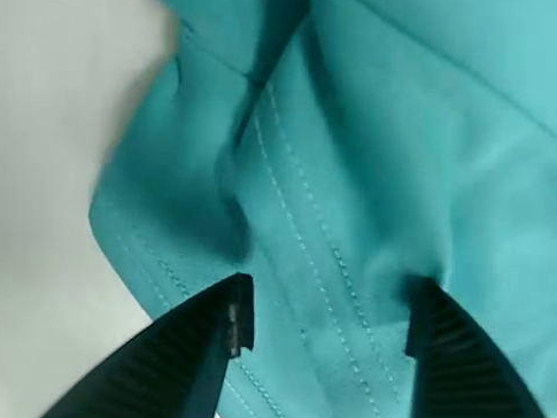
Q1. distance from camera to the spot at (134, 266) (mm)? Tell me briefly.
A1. I'd estimate 133 mm.

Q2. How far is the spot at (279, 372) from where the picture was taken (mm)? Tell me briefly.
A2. Maybe 145 mm.

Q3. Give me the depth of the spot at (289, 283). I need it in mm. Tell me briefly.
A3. 131 mm, roughly.

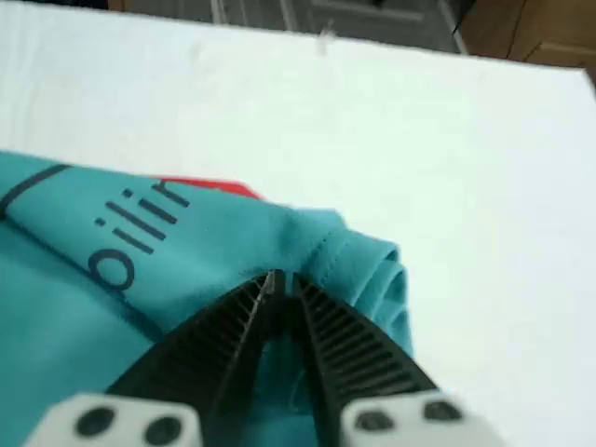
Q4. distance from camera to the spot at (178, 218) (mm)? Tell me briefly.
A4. I'd estimate 149 mm.

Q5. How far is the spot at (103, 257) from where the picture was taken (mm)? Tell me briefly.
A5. Maybe 138 mm.

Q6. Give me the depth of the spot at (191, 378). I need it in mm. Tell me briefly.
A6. 88 mm, roughly.

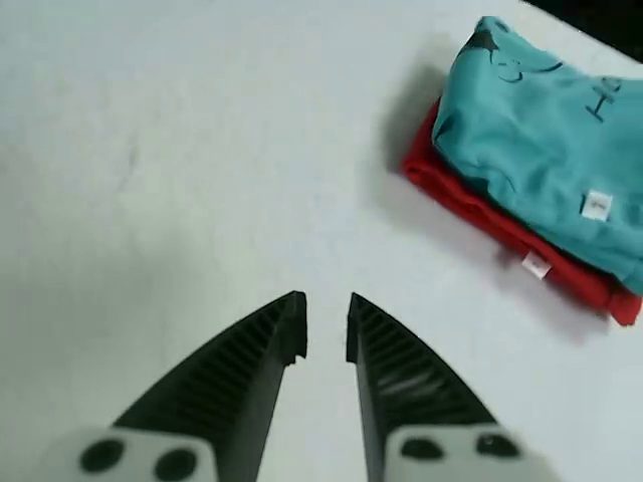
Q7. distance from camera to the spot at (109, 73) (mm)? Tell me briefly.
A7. I'd estimate 249 mm.

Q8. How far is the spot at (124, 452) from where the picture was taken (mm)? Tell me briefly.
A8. Maybe 72 mm.

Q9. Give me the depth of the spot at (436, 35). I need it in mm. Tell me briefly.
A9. 340 mm, roughly.

